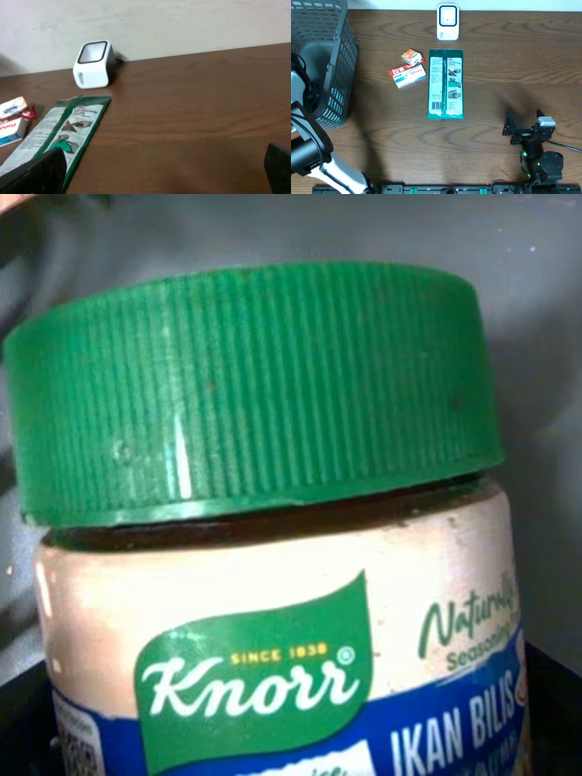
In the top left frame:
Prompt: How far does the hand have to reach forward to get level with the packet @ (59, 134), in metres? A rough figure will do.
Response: 0.21 metres in the pointing direction.

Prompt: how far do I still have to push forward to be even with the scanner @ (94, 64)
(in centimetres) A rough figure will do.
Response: 40 centimetres along the approach axis.

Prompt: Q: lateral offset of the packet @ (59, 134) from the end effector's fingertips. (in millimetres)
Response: About 184 millimetres left.

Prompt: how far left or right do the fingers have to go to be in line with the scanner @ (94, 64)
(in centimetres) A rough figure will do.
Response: It's 17 centimetres left.

